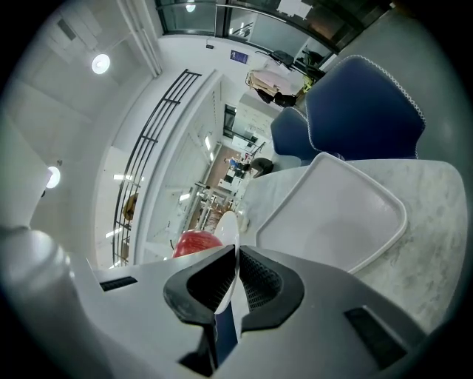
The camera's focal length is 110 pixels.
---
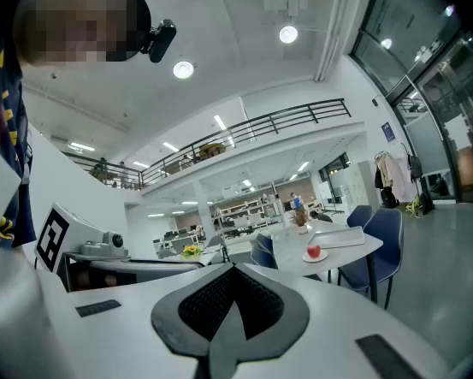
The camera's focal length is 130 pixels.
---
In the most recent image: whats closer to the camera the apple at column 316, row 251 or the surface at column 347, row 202 The apple at column 316, row 251 is nearer the lens.
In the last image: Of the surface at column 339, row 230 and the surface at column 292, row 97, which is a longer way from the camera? The surface at column 292, row 97, it's more distant.
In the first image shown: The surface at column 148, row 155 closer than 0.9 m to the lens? nope
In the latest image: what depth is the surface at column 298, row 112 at Somewhere near 3.36 m.
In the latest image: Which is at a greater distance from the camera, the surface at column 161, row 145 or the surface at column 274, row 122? I'd go with the surface at column 161, row 145.
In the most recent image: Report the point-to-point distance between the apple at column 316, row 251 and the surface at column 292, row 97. They're about 4.68 m apart.
